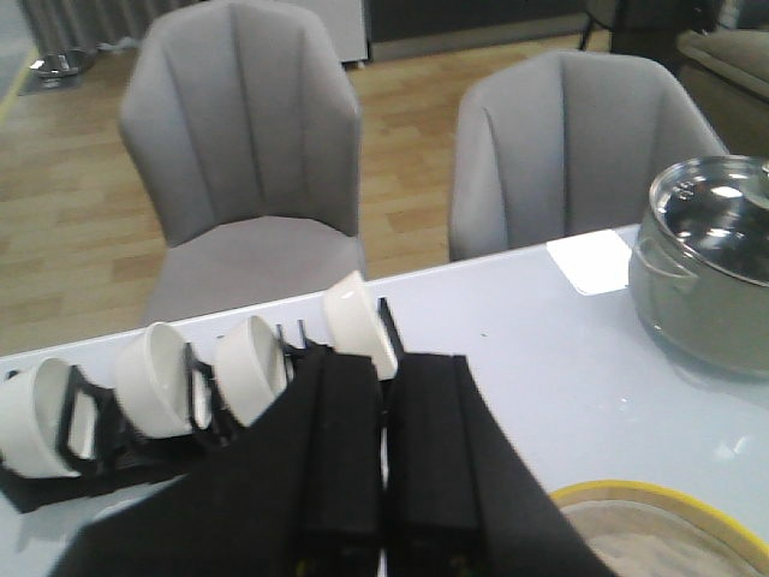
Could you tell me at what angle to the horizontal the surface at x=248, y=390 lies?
65°.

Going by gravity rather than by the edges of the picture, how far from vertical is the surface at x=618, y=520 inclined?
64°.

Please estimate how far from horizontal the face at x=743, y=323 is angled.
89°.

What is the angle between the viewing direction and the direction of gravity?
46°.

